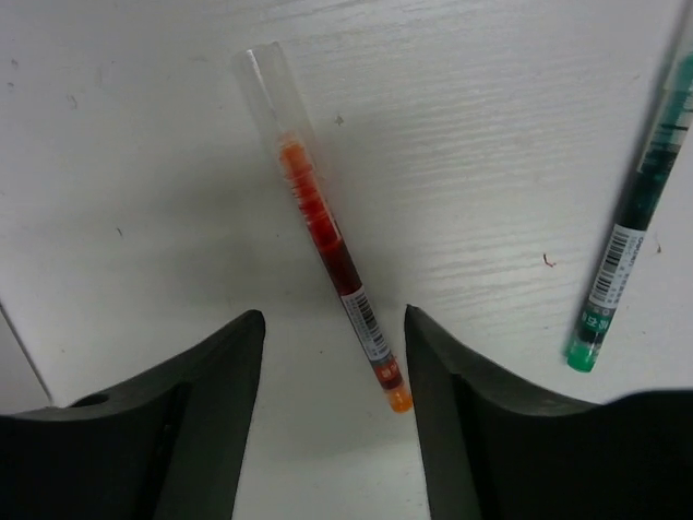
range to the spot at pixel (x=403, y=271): 16 cm
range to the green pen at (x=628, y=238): 15 cm
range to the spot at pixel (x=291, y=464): 19 cm
